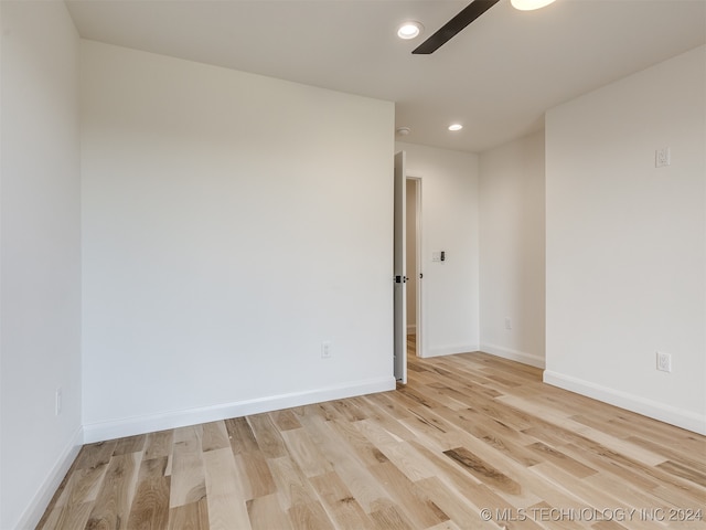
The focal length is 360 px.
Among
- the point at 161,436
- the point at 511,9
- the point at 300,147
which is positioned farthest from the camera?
the point at 300,147

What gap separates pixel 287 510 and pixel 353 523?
32 centimetres

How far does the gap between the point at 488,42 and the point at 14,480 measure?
128 inches

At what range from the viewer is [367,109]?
10.1 ft

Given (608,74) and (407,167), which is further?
(407,167)

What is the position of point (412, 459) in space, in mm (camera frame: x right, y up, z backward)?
(337, -1112, -2031)

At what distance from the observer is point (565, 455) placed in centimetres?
208

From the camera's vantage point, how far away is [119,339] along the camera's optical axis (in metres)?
2.32

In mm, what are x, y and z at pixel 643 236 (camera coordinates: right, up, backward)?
(2164, 209, -2646)

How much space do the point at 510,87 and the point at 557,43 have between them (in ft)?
1.98

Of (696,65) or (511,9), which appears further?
(696,65)

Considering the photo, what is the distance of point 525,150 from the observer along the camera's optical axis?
406cm

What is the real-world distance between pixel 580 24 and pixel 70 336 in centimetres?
346

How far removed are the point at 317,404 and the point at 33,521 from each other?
1.71 metres

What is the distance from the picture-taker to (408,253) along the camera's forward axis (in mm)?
5617

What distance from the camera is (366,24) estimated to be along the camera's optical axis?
2.11 m

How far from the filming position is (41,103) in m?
1.65

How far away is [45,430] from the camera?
1.66 metres

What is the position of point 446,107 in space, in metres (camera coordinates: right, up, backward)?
(0.85, 1.44, -3.25)

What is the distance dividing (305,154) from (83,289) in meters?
1.78

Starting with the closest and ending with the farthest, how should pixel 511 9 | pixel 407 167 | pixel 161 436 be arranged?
pixel 511 9
pixel 161 436
pixel 407 167

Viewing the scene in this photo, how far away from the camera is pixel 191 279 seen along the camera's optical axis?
250 centimetres

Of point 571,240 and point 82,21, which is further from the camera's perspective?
point 571,240
